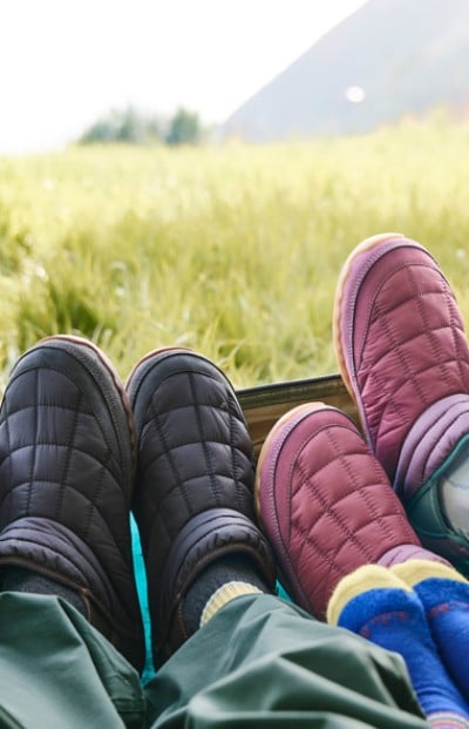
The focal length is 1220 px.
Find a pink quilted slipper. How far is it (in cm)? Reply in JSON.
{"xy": [326, 504], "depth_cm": 102.0}
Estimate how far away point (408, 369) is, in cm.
110.2
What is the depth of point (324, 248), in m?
1.534
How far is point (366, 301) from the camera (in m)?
1.125
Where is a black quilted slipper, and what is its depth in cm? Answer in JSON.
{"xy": [190, 483], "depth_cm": 103.9}
